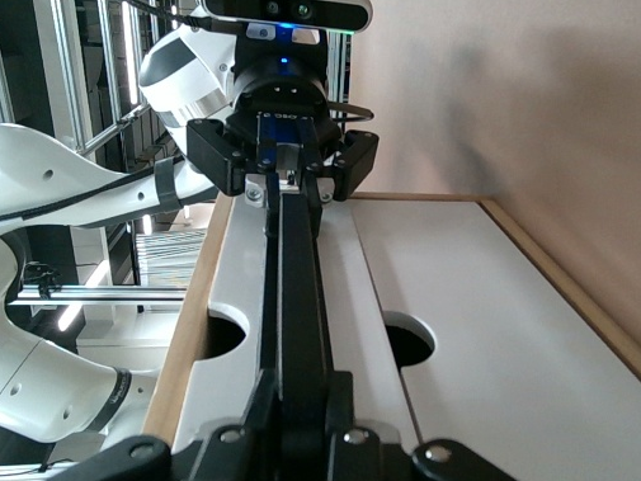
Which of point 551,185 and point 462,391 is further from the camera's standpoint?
point 551,185

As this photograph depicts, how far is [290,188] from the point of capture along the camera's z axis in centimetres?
26.3

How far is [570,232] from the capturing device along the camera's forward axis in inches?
10.50

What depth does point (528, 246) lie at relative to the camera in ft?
0.931

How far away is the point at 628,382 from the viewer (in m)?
0.181

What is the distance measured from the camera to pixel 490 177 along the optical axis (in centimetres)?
37.1

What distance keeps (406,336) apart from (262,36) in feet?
0.708

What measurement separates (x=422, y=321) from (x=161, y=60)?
1.045 feet

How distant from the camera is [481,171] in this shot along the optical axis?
0.387 m

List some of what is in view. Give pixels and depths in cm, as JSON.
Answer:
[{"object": "handle", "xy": [298, 295], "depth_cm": 16.5}]

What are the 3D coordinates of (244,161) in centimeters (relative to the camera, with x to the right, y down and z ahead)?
(-4.3, -4.5, 28.0)

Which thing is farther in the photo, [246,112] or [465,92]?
[465,92]

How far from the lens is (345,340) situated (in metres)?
0.183

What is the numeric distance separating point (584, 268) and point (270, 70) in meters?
0.220

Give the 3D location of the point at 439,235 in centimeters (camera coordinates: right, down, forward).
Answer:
(7.0, -0.3, 28.6)

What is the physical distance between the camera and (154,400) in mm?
164

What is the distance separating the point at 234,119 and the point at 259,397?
0.657ft

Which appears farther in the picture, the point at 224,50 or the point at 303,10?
the point at 224,50
